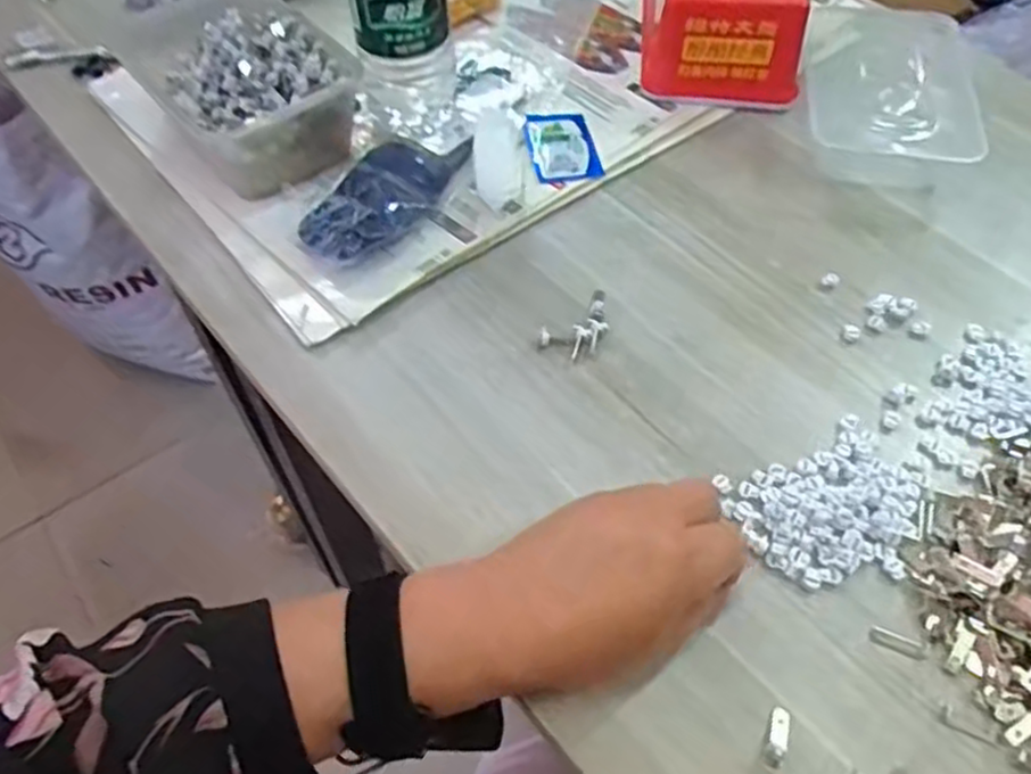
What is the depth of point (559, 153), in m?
0.54
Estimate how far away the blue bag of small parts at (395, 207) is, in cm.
49.8
